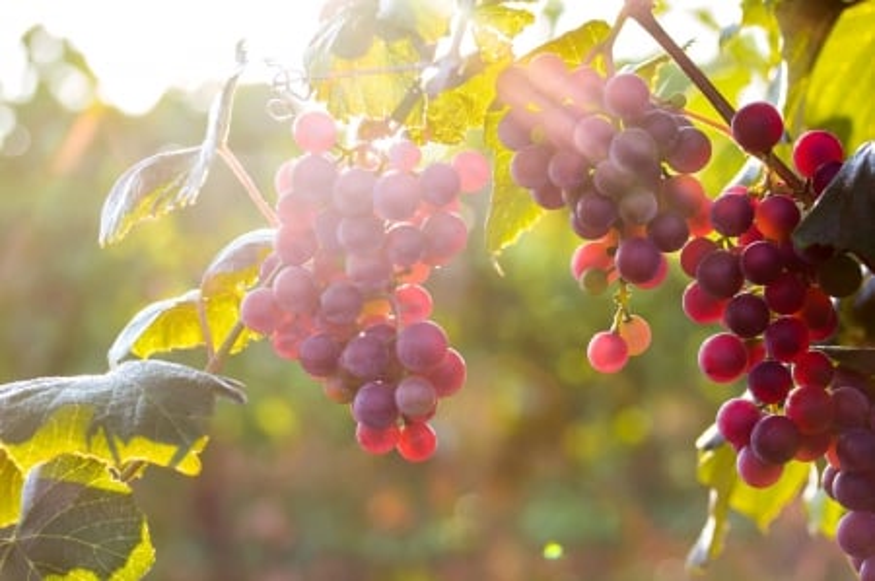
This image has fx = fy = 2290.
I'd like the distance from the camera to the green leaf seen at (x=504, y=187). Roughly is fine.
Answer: 86 centimetres.
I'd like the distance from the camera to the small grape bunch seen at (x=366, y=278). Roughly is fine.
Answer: 76 centimetres.
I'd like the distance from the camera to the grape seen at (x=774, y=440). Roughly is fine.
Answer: 77 centimetres.
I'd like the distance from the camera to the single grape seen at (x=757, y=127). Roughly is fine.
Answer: 77 centimetres.
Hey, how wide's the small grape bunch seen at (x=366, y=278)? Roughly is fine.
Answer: 7 centimetres.
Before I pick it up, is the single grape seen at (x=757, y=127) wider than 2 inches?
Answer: No.
